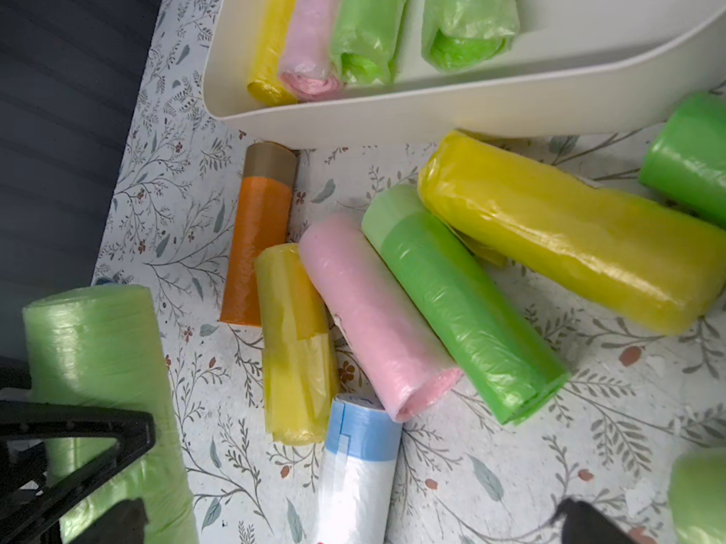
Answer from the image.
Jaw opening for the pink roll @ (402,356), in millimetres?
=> About 45 millimetres.
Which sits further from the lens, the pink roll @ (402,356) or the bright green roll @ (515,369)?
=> The pink roll.
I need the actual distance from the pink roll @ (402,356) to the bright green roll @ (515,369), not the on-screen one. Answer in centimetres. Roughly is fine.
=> About 6 centimetres.
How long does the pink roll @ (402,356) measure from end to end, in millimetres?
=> About 135 millimetres.
